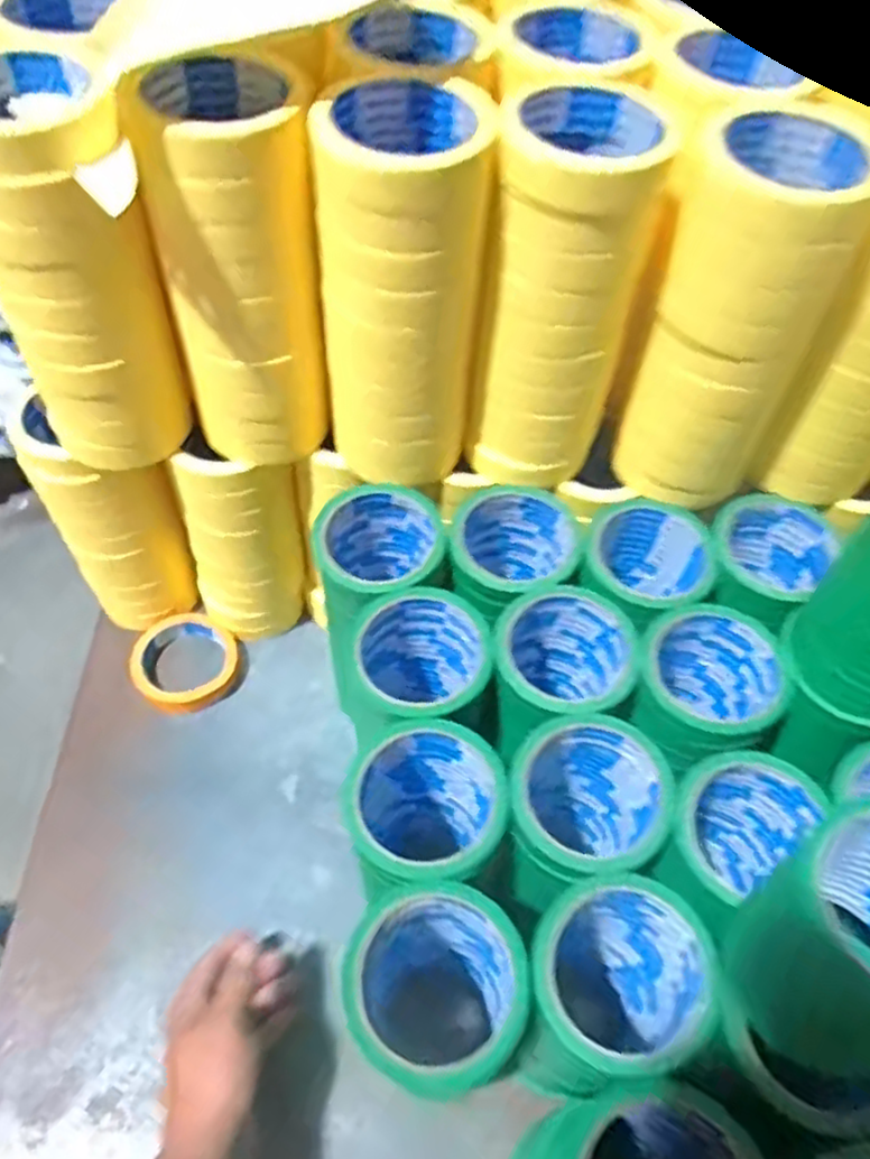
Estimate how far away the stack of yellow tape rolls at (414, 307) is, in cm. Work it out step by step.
Edges: (401, 77), (401, 485)
Physical span ≈ 26.4 cm
Span in the image = 485 - 77 = 408 px
Focal length ≈ 800 px
Distance from the camera = focal length * physical span / span in the image = 800 * 26.4 / 408 = 51.8 cm
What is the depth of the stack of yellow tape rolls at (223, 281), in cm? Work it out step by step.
Edges: (195, 52), (303, 460)
Physical span ≈ 28.0 cm
Span in the image = sqrt((303 - 195)^2 + (460 - 52)^2) = 422 px
Distance from the camera = focal length * physical span / span in the image = 800 * 28.0 / 422 = 53.1 cm
